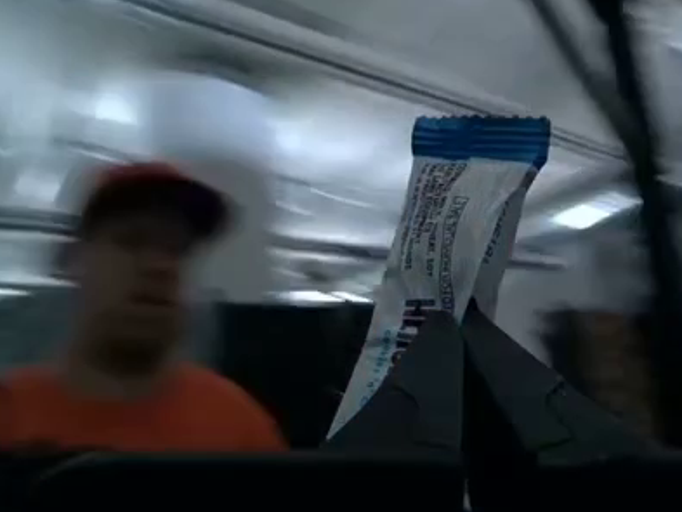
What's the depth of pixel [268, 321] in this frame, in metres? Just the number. 2.28
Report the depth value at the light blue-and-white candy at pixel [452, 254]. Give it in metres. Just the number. 0.12
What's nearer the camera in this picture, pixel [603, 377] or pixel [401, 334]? pixel [401, 334]
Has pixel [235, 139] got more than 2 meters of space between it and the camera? yes
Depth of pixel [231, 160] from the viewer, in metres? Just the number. 3.07
